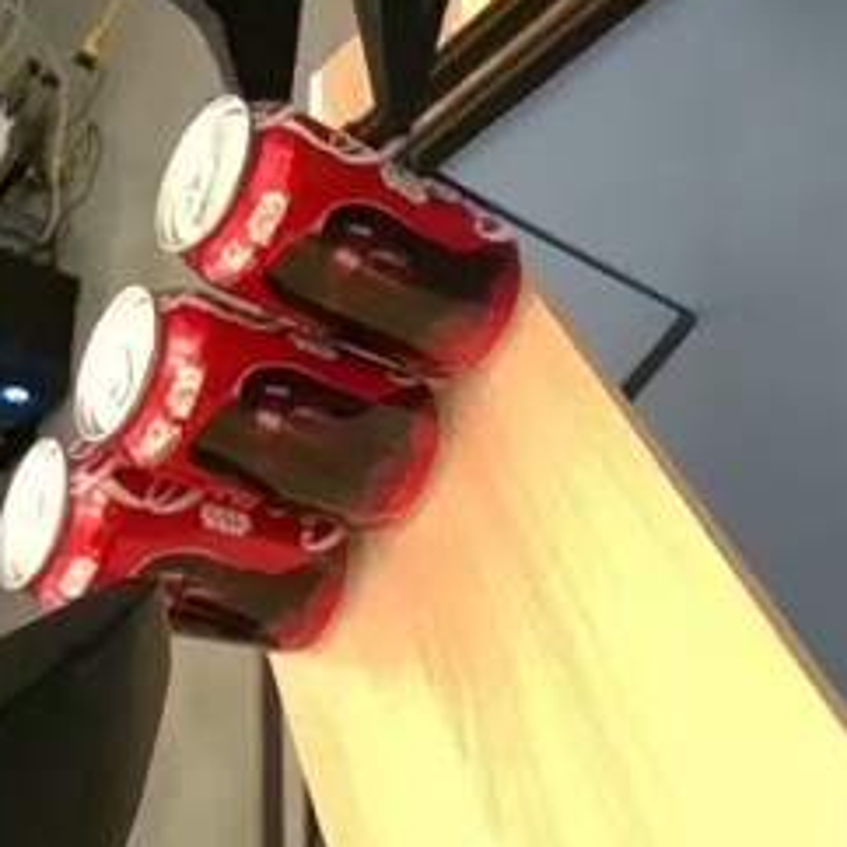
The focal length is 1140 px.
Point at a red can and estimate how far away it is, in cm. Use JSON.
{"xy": [302, 222], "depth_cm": 35.9}
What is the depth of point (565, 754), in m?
0.361
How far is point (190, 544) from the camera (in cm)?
38.8
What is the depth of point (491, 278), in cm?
41.9
